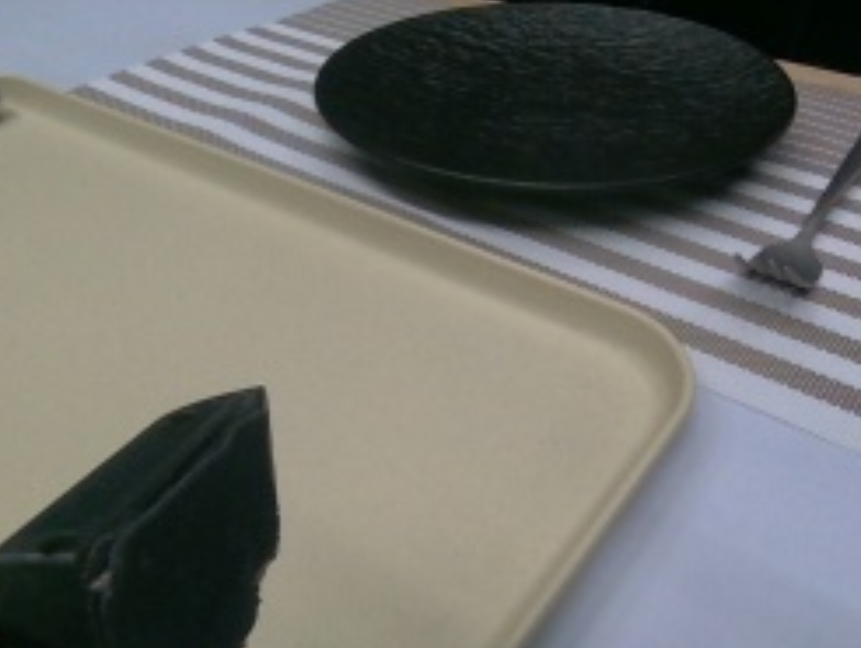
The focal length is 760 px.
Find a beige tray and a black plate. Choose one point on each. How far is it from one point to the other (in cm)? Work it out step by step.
Beige tray: at (54, 274), depth ≈ 25.6 cm
Black plate: at (509, 96), depth ≈ 35.6 cm
Offset in the image plane ≈ 18.2 cm
Depth offset = 35.6 - 25.6 = 10.0 cm
Straight-line distance = √(offset in the image plane² + depth offset²) = √(18.2² + 10.0²) = 20.8 cm
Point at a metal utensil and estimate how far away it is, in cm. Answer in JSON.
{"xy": [785, 260], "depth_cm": 25.6}
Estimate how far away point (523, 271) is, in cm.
23.8
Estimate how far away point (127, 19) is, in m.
0.462
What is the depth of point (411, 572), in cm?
17.3
